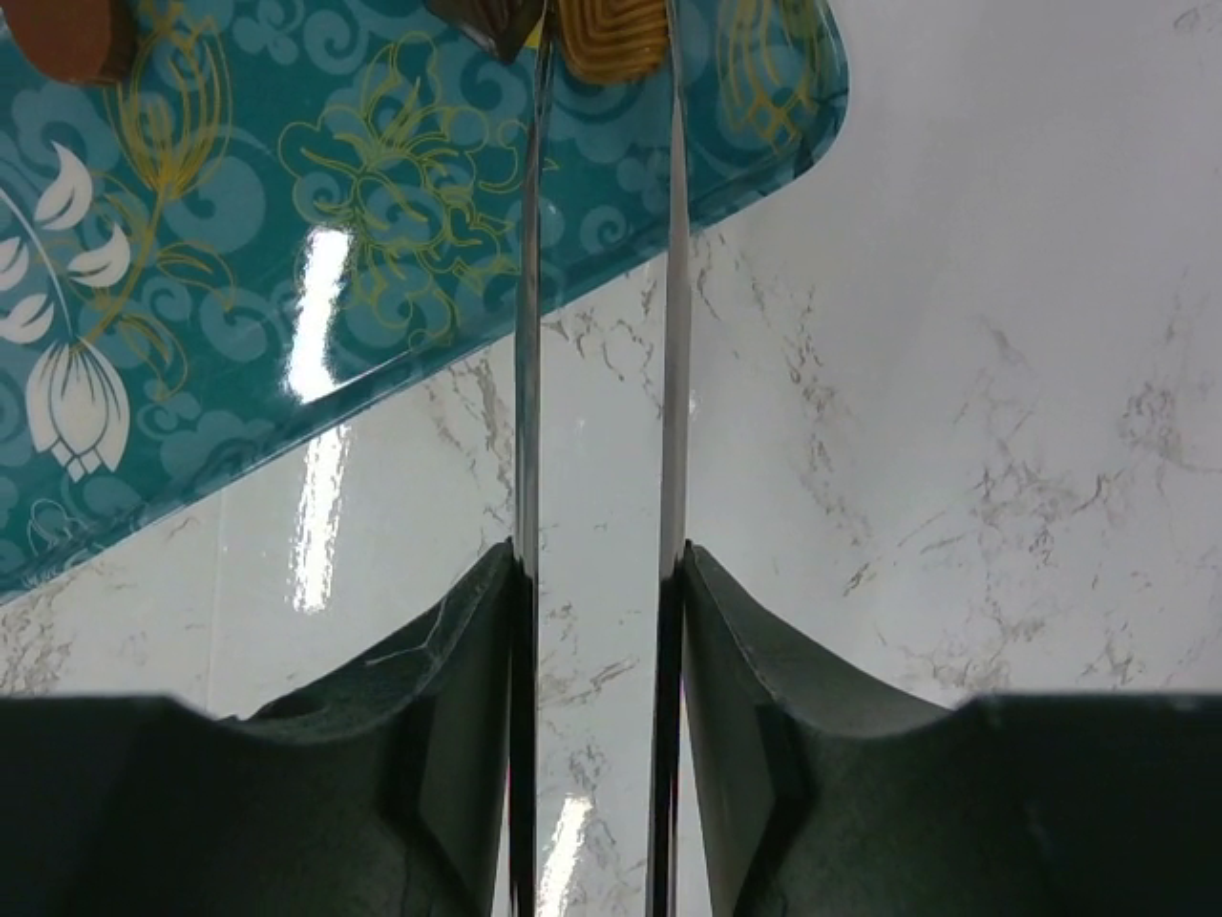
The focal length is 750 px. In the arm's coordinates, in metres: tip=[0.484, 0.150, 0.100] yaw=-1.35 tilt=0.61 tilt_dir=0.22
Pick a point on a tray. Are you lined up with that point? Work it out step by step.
Tray: at (382, 249)
Where the gripper would land if lowered straight down: (599, 458)
Gap right in the image ≈ -0.060 m
Gap up in the image ≈ 0.062 m
Image right, in the arm's axes = (cos(yaw), sin(yaw)) = (cos(-1.35), sin(-1.35)) = (0.219, -0.976)
Image up, in the arm's axes = (-sin(yaw), cos(yaw)) = (0.976, 0.219)
Move = gap right * image right + gap up * image up = -0.060 * (0.219, -0.976) + 0.062 * (0.976, 0.219) = (0.047, 0.072) m
Goal = tip + move = (0.484, 0.150) + (0.047, 0.072) = (0.531, 0.222) m
Distance to move = sqrt(0.047^2 + 0.072^2) = 0.086 m
Lined up (within 0.02 m)? 0.086 >= 0.02, so no
